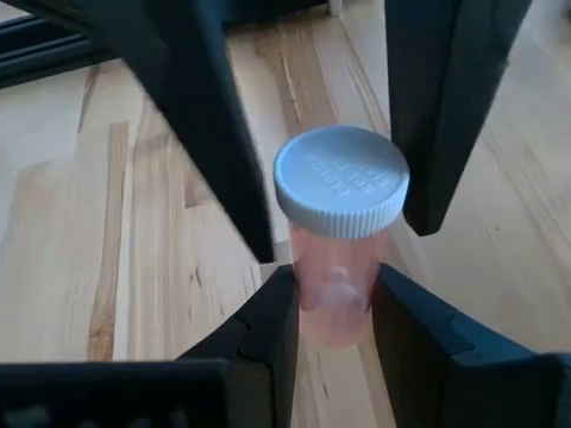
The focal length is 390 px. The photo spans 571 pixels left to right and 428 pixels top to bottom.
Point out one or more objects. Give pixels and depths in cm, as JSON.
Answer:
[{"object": "pink bottle", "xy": [334, 276], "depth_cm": 8.6}]

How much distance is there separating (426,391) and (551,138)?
231 millimetres

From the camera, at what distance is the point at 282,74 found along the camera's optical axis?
0.305m

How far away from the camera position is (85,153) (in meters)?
0.302

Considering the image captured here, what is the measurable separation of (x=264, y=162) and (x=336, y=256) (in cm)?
19.2

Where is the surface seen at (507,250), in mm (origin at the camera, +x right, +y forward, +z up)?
(120, 204, -20)

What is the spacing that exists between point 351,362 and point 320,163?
145 mm

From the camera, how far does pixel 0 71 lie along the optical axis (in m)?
0.356

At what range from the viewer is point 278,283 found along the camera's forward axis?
0.300 ft

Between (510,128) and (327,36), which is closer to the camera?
(510,128)

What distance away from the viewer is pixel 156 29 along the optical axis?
5.6 centimetres

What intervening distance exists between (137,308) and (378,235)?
0.191m

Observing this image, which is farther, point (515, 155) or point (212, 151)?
point (515, 155)

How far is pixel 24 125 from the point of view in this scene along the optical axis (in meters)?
0.333

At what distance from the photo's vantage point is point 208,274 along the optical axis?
0.756 feet

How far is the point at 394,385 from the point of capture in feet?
0.277

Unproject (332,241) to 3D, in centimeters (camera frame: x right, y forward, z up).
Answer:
(0.9, 7.5, -0.5)

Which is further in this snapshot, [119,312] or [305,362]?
[119,312]
